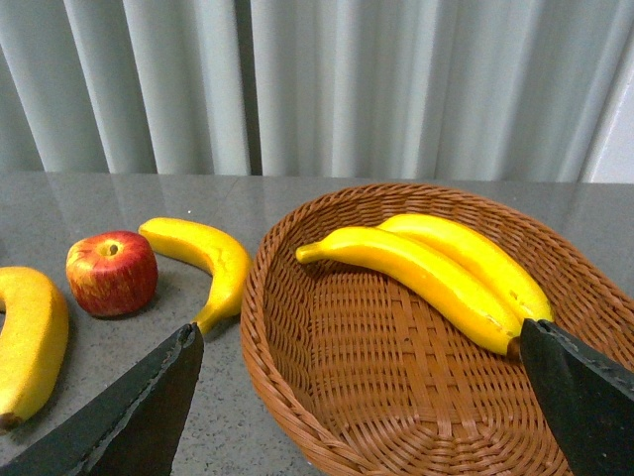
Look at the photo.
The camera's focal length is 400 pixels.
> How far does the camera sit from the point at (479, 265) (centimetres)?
Looks like 33.5 cm.
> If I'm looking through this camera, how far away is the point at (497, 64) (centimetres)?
Roughly 56.2 cm.
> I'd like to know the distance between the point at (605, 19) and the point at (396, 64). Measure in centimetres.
~27.8 cm
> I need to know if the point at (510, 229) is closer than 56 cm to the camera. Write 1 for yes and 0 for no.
1
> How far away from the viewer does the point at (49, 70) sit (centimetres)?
Roughly 57.9 cm.
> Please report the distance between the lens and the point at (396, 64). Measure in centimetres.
About 57.7 cm from the camera.
